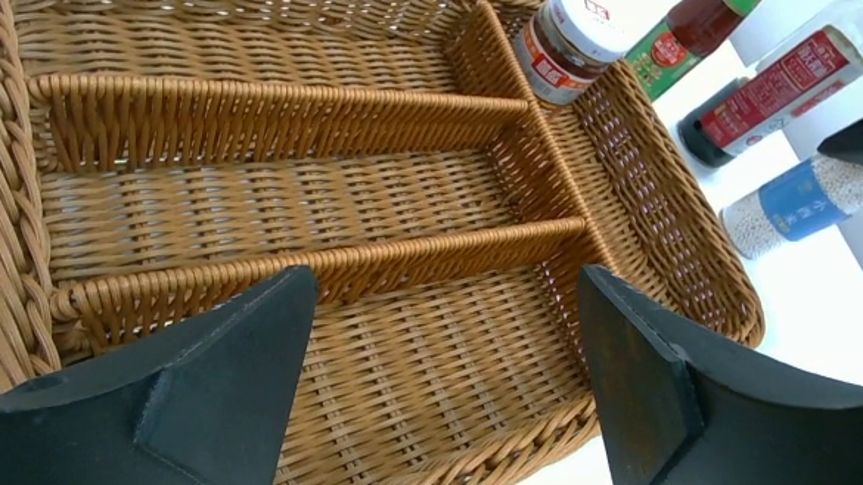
how far sideways is the stubby silver-lidded jar at x=571, y=37 from the tool tip
right 2.9 in
Does the end effector have to travel left to line up with the brown wicker divided tray at x=233, y=106? True or false?
true
How far ahead, along the approach direction, is the brown wicker divided tray at x=233, y=106 from the gripper fingers?
4.6 in
What is the depth gap between the gripper fingertips and the stubby silver-lidded jar at x=571, y=37, along the approach direction only?
9.2 in
